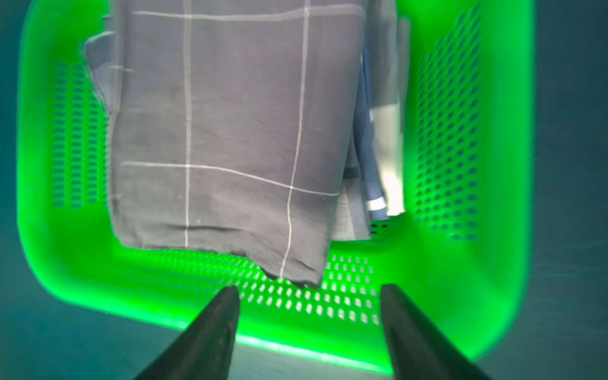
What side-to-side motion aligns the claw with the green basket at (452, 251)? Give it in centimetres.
About 9 centimetres to the right, I think.
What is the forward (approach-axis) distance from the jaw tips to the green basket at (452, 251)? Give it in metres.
About 0.04 metres, forward only.
